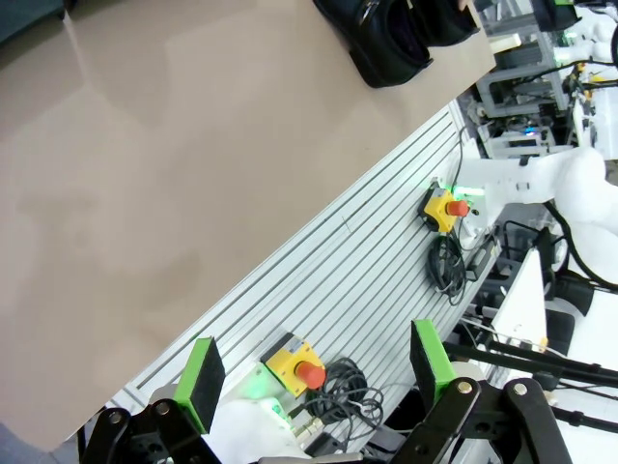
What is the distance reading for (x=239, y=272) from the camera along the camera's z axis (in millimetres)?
397

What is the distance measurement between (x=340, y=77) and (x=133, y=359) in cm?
44.4

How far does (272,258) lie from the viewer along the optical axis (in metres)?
0.582

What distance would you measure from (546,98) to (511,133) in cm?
41.1

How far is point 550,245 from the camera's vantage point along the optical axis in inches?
89.39

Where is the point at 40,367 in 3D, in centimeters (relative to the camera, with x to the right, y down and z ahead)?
(-27.6, 13.3, 26.3)

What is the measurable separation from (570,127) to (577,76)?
0.451 meters

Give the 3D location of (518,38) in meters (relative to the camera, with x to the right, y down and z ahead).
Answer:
(0.773, -0.744, 0.995)

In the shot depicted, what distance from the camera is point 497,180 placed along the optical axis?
0.768 metres

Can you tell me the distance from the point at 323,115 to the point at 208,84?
0.536ft

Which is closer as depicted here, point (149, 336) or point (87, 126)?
point (87, 126)

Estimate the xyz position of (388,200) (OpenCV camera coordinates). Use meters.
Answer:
(0.166, -0.079, 0.736)

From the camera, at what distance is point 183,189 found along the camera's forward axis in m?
0.350

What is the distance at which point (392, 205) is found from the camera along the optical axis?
0.742 meters

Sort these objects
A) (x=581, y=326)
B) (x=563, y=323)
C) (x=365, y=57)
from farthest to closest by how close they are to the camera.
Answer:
(x=581, y=326)
(x=563, y=323)
(x=365, y=57)

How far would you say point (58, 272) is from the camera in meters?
0.277

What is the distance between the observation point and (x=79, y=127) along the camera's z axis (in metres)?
0.278

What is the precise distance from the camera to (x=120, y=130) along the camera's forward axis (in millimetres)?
303

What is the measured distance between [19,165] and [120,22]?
180 mm

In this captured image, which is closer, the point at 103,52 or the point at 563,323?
the point at 103,52

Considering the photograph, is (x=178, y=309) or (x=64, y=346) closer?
(x=64, y=346)

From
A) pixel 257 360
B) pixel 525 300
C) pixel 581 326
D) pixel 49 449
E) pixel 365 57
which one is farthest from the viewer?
pixel 581 326

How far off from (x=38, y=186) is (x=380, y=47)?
438 millimetres
